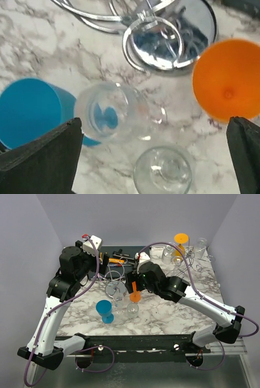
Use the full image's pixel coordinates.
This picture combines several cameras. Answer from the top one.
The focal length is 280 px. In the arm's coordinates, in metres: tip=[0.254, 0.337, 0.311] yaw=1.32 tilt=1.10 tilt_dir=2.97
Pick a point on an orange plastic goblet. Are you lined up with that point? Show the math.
Orange plastic goblet: at (236, 78)
Spot straight below the gripper: (196, 143)
Error right in the picture ≈ 0.058 m
Error up in the picture ≈ 0.075 m
Picture right, in the arm's axes = (cos(yaw), sin(yaw)) = (cos(1.32), sin(1.32)) = (0.248, 0.969)
Picture up, in the arm's axes = (-sin(yaw), cos(yaw)) = (-0.969, 0.248)
Move = error right * picture right + error up * picture up = 0.058 * (0.248, 0.969) + 0.075 * (-0.969, 0.248) = (-0.058, 0.075) m
New position = tip + move = (0.254, 0.337) + (-0.058, 0.075) = (0.196, 0.412) m
Length of the move = sqrt((-0.058)^2 + 0.075^2) = 0.095 m
Lined up (within 0.02 m)? 0.095 >= 0.02, so no
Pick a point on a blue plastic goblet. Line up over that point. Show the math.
Blue plastic goblet: at (28, 118)
Spot straight below the gripper: (196, 143)
Error right in the picture ≈ -0.196 m
Error up in the picture ≈ 0.028 m
Picture right, in the arm's axes = (cos(yaw), sin(yaw)) = (cos(1.32), sin(1.32)) = (0.248, 0.969)
Picture up, in the arm's axes = (-sin(yaw), cos(yaw)) = (-0.969, 0.248)
Move = error right * picture right + error up * picture up = -0.196 * (0.248, 0.969) + 0.028 * (-0.969, 0.248) = (-0.076, -0.183) m
New position = tip + move = (0.254, 0.337) + (-0.076, -0.183) = (0.178, 0.154) m
Length of the move = sqrt((-0.076)^2 + (-0.183)^2) = 0.198 m
Lined up before moving (within 0.02 m)? 0.198 >= 0.02, so no
